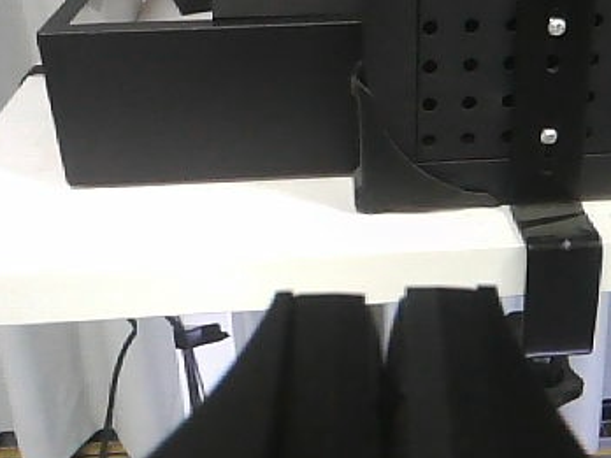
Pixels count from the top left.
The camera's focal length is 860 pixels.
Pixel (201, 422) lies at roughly 86 mm from the camera.
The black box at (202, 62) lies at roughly 362 mm from the camera.
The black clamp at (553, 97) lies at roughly 331 mm from the camera.
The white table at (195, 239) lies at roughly 359 mm from the camera.
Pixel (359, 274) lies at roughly 350 mm from the camera.
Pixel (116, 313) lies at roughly 357 mm from the camera.
